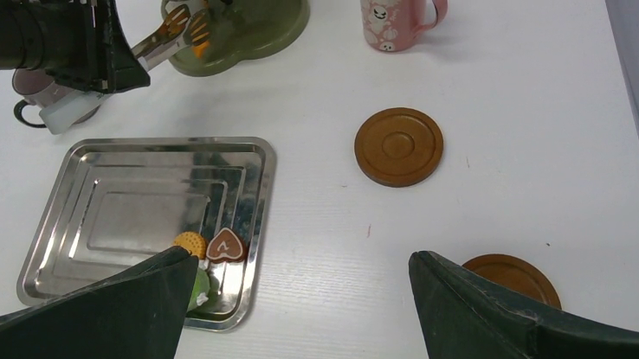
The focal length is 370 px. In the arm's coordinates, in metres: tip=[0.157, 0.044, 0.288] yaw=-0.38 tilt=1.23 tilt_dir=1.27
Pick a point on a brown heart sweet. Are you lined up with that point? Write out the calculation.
Brown heart sweet: pixel (227, 250)
Going straight down, the gripper lands at: (360, 308)
Error right in the picture ≈ -0.162 m
Error up in the picture ≈ 0.070 m
Picture right, in the arm's axes = (cos(yaw), sin(yaw)) = (cos(-0.38), sin(-0.38)) = (0.929, -0.371)
Picture up, in the arm's axes = (-sin(yaw), cos(yaw)) = (0.371, 0.929)
Move = error right × picture right + error up × picture up = -0.162 × (0.929, -0.371) + 0.070 × (0.371, 0.929) = (-0.125, 0.125) m
Goal = tip + move = (0.157, 0.044) + (-0.125, 0.125) = (0.032, 0.169) m
Length of the move = √((-0.125)² + 0.125²) = 0.177 m
Lined up (within 0.02 m)? 0.177 ≥ 0.02, so no
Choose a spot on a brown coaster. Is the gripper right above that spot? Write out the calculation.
Brown coaster: pixel (400, 134)
Going straight down, the gripper lands at: (360, 308)
Error right in the picture ≈ 0.059 m
Error up in the picture ≈ 0.213 m
Picture right, in the arm's axes = (cos(yaw), sin(yaw)) = (cos(-0.38), sin(-0.38)) = (0.929, -0.371)
Picture up, in the arm's axes = (-sin(yaw), cos(yaw)) = (0.371, 0.929)
Move = error right × picture right + error up × picture up = 0.059 × (0.929, -0.371) + 0.213 × (0.371, 0.929) = (0.134, 0.176) m
Goal = tip + move = (0.157, 0.044) + (0.134, 0.176) = (0.291, 0.220) m
Length of the move = √(0.134² + 0.176²) = 0.221 m
Lined up (within 0.02 m)? 0.221 ≥ 0.02, so no
